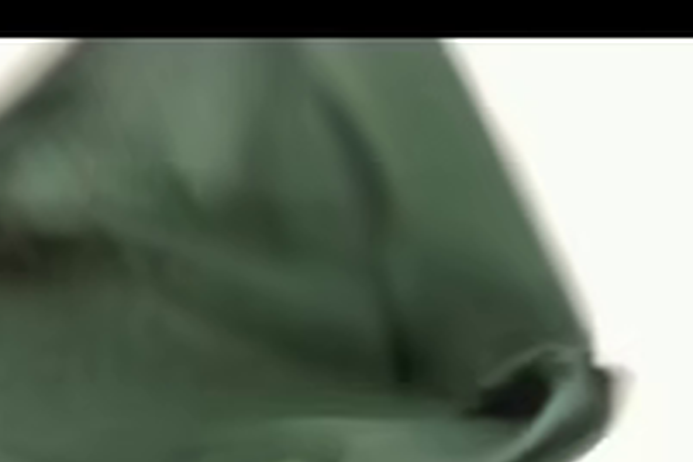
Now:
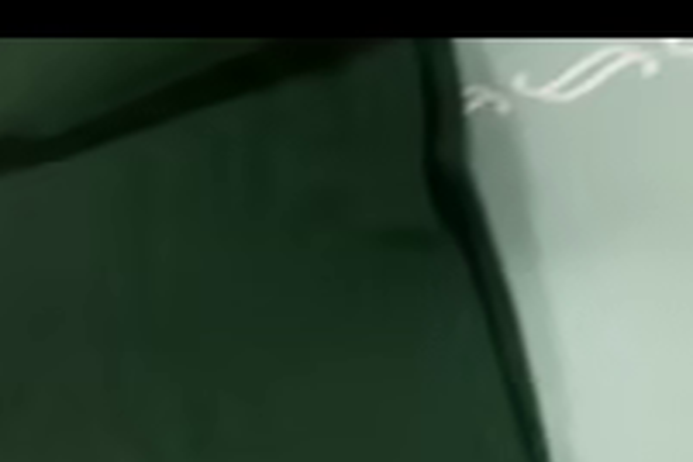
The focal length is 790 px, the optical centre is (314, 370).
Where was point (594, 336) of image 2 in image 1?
out of view
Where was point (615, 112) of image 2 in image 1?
out of view
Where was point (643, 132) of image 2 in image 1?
out of view
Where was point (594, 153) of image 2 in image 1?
out of view
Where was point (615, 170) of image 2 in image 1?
out of view
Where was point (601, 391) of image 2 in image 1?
out of view
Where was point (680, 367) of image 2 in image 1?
out of view
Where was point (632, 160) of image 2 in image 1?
out of view
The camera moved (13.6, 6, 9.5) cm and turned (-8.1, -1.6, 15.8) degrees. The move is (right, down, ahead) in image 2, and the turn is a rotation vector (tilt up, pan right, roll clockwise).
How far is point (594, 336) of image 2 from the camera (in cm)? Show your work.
Match in image 1: out of view, so can't triangulate
Depth ≈ 21.7 cm
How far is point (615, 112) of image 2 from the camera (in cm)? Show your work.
Match in image 1: out of view, so can't triangulate
Depth ≈ 19.9 cm
